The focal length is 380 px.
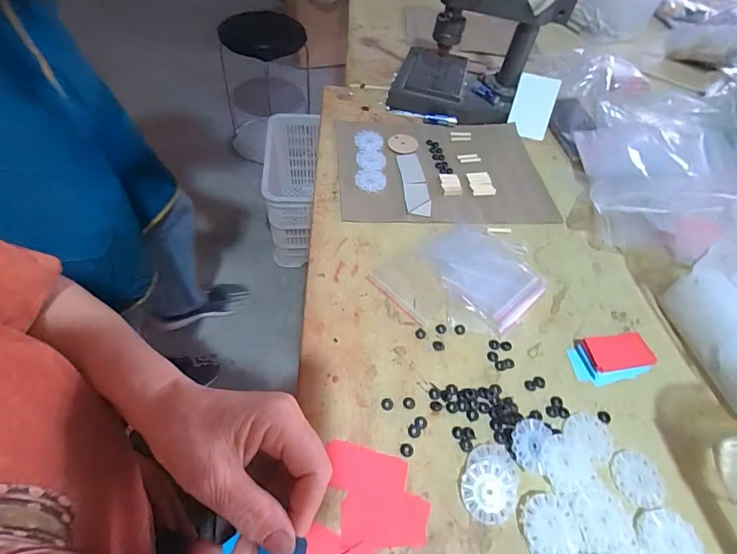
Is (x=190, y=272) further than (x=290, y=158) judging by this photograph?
No

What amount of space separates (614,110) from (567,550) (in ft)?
1.932

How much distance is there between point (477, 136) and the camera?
1.870 feet

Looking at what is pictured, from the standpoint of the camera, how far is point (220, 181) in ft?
5.009

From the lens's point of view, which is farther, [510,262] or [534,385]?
[510,262]

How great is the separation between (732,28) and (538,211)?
74.2 centimetres

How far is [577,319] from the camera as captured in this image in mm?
399

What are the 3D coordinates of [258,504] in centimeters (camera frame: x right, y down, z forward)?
(-5.9, 12.1, 20.7)

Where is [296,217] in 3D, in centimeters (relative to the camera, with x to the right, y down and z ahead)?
(-21.5, -17.7, 112.5)

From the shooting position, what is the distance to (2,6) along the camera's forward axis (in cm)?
33.3

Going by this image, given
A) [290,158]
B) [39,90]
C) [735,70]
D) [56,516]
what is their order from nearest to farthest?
[56,516], [39,90], [735,70], [290,158]

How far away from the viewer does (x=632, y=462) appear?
317 millimetres

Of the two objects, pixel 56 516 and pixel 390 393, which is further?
pixel 390 393

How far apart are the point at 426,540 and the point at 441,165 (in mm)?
425

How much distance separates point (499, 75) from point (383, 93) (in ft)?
0.624

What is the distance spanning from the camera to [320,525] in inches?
10.61

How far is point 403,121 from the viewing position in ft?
1.917

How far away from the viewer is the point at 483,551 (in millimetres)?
273

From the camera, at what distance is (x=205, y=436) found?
21.5cm

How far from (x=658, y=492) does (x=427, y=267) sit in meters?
0.266

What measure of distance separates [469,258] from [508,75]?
36.3 cm

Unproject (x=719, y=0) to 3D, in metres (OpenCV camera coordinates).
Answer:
(1.030, -0.812, 1.096)

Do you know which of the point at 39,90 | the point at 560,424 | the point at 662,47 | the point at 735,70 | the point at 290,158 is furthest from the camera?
the point at 290,158
